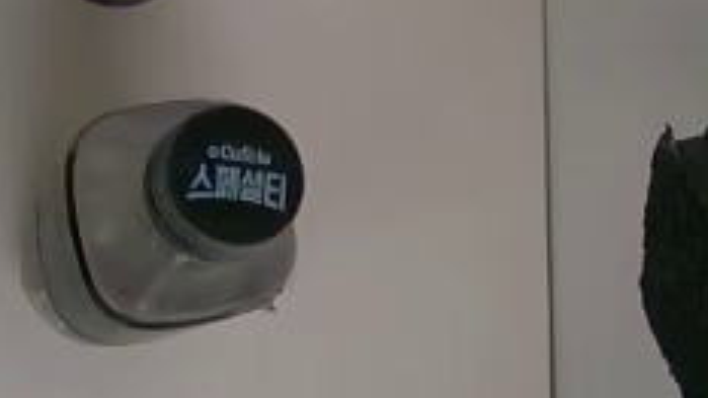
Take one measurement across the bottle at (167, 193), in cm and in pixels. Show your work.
True span ≈ 6.6 cm
Opposite edges: (167, 104), (167, 332)
Apparent span = 332 - 104 = 228 px
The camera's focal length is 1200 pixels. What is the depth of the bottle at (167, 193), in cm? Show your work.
Distance = focal length · true span / apparent span = 1200 · 6.6 / 228 = 34.7 cm
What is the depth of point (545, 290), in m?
0.53
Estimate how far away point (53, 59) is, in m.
0.47
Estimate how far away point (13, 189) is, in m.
0.45
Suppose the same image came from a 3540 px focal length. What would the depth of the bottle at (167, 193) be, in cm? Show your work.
Distance = focal length · true span / apparent span = 3540 · 6.6 / 228 = 102.5 cm
